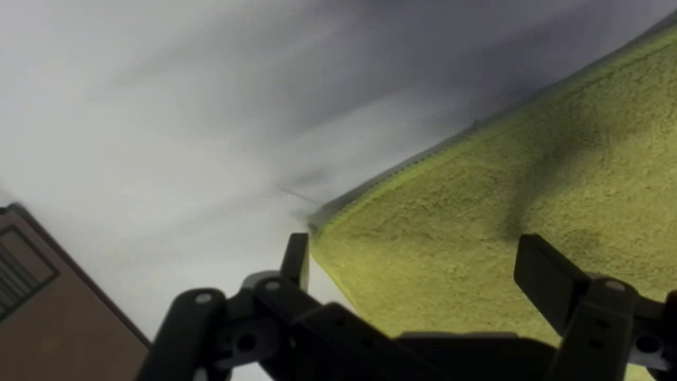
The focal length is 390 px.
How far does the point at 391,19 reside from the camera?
0.146 metres

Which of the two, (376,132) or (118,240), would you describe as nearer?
(376,132)

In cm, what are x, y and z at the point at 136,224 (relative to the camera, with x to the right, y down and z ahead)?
(-11.6, 1.8, 22.2)

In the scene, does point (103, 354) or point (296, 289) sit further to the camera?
point (103, 354)

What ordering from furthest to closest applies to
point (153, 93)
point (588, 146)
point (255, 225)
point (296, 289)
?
1. point (255, 225)
2. point (153, 93)
3. point (588, 146)
4. point (296, 289)

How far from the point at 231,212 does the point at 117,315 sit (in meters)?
0.137

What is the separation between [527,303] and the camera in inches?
7.69

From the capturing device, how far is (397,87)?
6.24 inches

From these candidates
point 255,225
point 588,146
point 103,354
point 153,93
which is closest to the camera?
point 588,146

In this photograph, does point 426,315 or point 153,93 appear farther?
point 426,315

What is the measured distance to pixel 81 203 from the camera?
222 millimetres

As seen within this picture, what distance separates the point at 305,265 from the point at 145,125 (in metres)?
0.111

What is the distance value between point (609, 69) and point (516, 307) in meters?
0.118

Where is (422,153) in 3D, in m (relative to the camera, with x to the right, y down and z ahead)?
(0.036, -0.017, 0.170)

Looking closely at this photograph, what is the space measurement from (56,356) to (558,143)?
0.288 m

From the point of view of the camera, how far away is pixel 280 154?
0.601 feet

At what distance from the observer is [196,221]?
8.38 inches

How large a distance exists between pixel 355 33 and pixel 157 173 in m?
0.125

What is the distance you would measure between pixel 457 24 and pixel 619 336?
111 mm

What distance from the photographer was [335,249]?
20.0cm

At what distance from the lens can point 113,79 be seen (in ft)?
0.588

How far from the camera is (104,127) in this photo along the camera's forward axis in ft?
0.634

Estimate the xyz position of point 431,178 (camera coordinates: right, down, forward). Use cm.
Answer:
(4.1, -0.7, 17.3)
